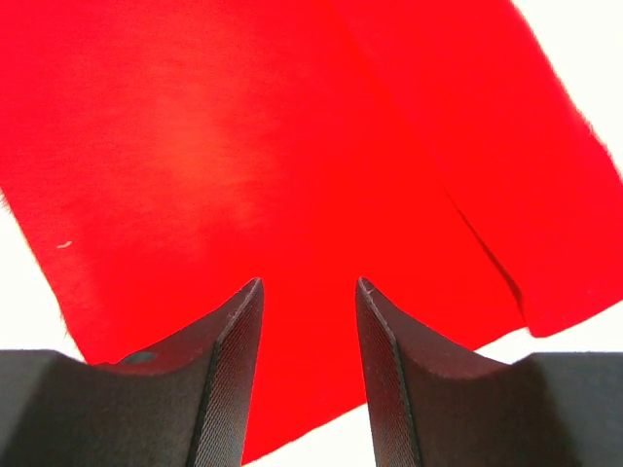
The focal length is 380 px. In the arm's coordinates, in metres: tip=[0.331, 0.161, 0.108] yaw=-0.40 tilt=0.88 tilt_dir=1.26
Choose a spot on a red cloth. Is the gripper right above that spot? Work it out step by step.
Red cloth: at (208, 146)
Going straight down, the gripper lands at: (325, 267)
Offset right in the picture ≈ -0.078 m
Offset up in the picture ≈ 0.079 m
Picture right, in the arm's axes = (cos(yaw), sin(yaw)) = (cos(-0.40), sin(-0.40)) = (0.921, -0.389)
Picture up, in the arm's axes = (-sin(yaw), cos(yaw)) = (0.389, 0.921)
Move = offset right × picture right + offset up × picture up = -0.078 × (0.921, -0.389) + 0.079 × (0.389, 0.921) = (-0.041, 0.103) m
New position = tip + move = (0.331, 0.161) + (-0.041, 0.103) = (0.290, 0.264) m
Length of the move = √((-0.041)² + 0.103²) = 0.111 m
Lined up (within 0.02 m)? 0.111 ≥ 0.02, so no
